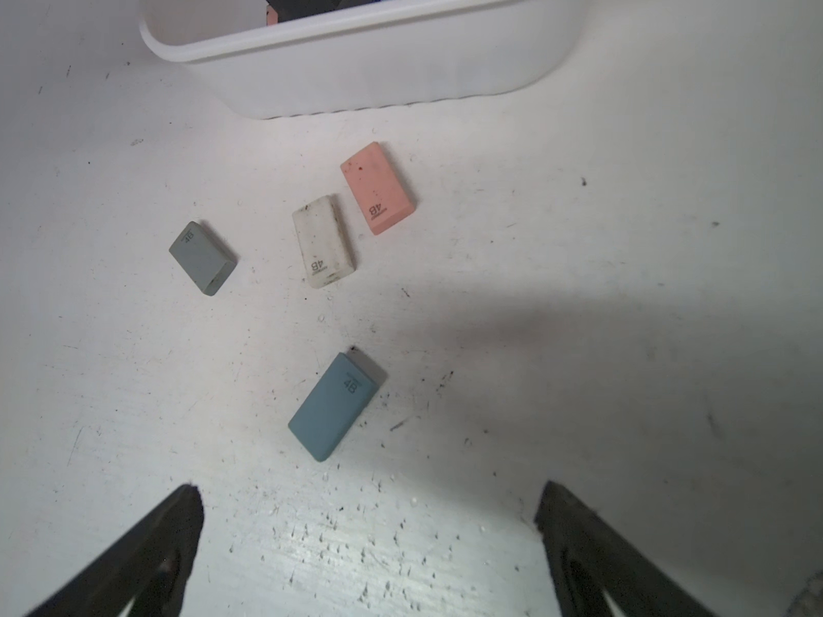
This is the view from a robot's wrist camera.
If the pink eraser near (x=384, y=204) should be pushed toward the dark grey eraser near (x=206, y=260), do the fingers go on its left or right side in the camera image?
right
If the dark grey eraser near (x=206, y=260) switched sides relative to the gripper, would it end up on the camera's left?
no
